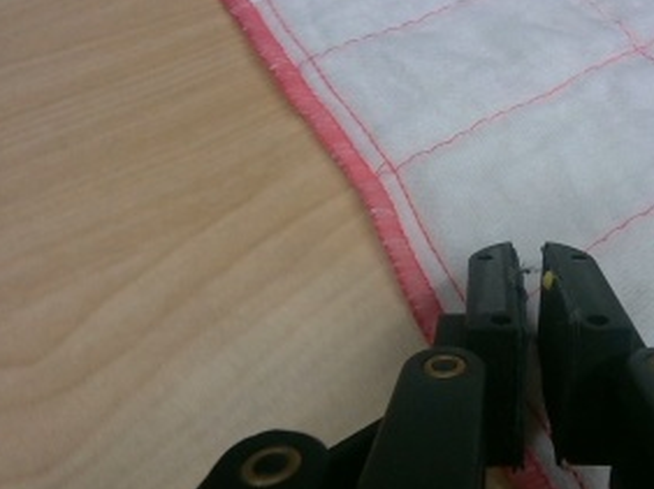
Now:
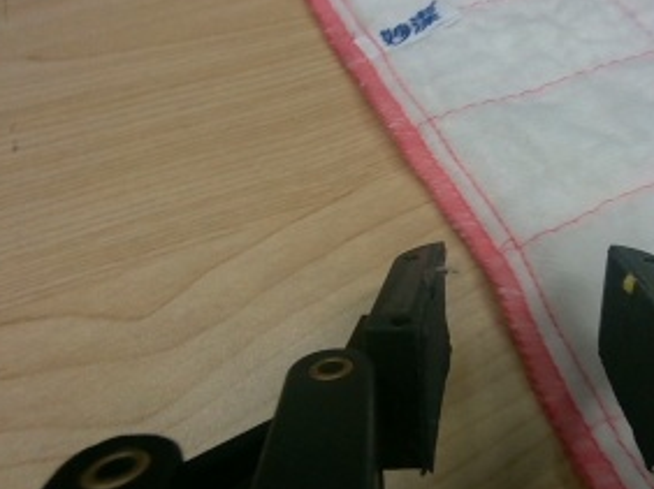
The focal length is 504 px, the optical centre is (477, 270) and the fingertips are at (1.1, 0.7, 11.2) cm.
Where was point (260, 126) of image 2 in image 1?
[148, 137]
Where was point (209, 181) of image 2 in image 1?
[97, 203]
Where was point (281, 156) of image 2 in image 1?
[174, 166]
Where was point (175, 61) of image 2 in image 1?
[45, 76]
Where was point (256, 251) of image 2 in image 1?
[155, 272]
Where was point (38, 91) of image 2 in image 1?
out of view
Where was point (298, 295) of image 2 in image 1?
[204, 313]
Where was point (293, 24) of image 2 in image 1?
[173, 20]
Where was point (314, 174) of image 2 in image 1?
[211, 181]
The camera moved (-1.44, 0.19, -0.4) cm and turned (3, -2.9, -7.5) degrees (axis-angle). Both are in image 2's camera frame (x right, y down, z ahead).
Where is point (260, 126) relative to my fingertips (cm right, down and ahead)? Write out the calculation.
Same point in image 1: (148, 137)
Lens distortion: small
Without the rotation = (148, 137) rotated by (-3, 2.9, 7.5) degrees = (205, 130)
Shift in x = 205 − 260 = -55 px
Pixels from centre = 205 − 477 = -272 px
Depth = (focal length × move right − pixels from centre × move ahead) / shift = (504 × (-1.44) − (-272) × (-0.4)) / (-55) = (-725.76 − 108.8) / (-55) = -834.56 / (-55) = 15.2 cm
Right of the camera = (x − centre x) × depth / focal length = (260 − 477) × 15.2 / 504 = -6.5 cm
Down from the camera = (y − centre y) × depth / focal length = (126 − 270) × 15.2 / 504 = -4.3 cm
From the fingertips = (right, down, depth) − fingertips = (-6.5, -4.3, 15.2) − (1.1, 0.7, 11.2) = (-7.6, -5.0, 4.0) cm
Would the fingertips close on that exact spot? no
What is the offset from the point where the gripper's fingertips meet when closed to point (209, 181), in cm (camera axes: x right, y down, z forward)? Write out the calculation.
Same point in image 1: (97, 203)
Lens distortion: small
Without the rotation = (97, 203) rotated by (-3, 2.9, 7.5) degrees = (148, 186)
Shift in x = 148 − 209 = -61 px
Pixels from centre = 148 − 477 = -329 px
Depth = (focal length × move right − pixels from centre × move ahead) / shift = (504 × (-1.44) − (-329) × (-0.4)) / (-61) = (-725.76 − 131.6) / (-61) = -857.36 / (-61) = 14.1 cm
Right of the camera = (x − centre x) × depth / focal length = (209 − 477) × 14.1 / 504 = -7.5 cm
Down from the camera = (y − centre y) × depth / focal length = (181 − 270) × 14.1 / 504 = -2.5 cm
From the fingertips = (right, down, depth) − fingertips = (-7.5, -2.5, 14.1) − (1.1, 0.7, 11.2) = (-8.6, -3.2, 2.9) cm
Would the fingertips close on that exact spot? no
